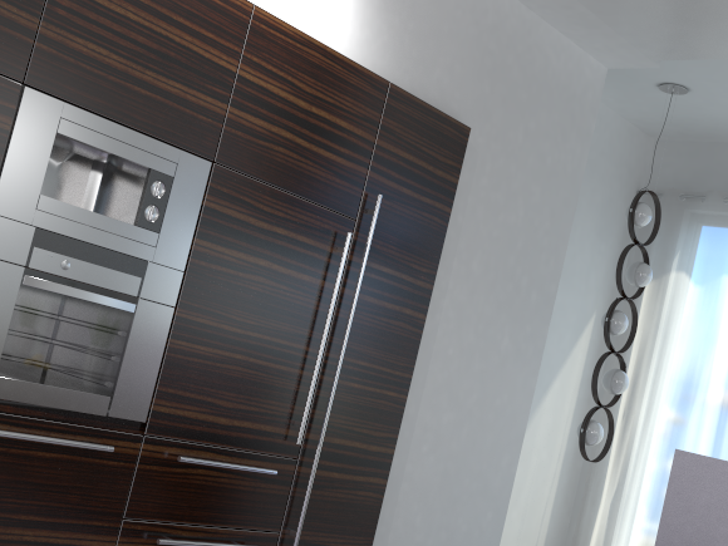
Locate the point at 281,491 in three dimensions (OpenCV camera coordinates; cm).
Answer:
(-33, 87, 443)

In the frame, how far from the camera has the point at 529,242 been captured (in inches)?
222

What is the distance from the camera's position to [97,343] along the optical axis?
370 centimetres

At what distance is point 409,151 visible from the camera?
478cm

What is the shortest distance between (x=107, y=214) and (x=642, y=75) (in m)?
4.11

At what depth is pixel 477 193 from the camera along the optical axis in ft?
17.3

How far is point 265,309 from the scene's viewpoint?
13.9 ft

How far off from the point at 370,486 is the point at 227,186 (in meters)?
1.56

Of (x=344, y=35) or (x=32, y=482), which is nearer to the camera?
(x=32, y=482)

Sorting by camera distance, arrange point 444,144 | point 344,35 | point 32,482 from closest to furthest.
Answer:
point 32,482, point 344,35, point 444,144

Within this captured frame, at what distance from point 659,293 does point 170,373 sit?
15.7ft

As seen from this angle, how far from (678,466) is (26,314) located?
2.54m

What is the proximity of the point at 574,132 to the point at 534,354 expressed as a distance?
1.17 metres

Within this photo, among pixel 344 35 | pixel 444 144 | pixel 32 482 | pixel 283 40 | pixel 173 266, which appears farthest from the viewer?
pixel 444 144

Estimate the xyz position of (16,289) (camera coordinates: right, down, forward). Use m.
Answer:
(-1.09, 0.05, 3.45)

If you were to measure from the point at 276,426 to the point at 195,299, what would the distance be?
0.69 metres

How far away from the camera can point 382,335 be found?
4777 millimetres

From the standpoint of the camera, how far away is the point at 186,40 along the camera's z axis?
383 cm

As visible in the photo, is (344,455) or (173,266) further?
(344,455)

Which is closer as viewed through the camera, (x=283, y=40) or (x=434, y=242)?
(x=283, y=40)

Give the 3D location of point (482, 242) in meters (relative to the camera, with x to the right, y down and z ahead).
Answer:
(0.57, -0.14, 5.34)

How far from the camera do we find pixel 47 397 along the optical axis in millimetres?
3576

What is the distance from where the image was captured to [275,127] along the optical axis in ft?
13.7
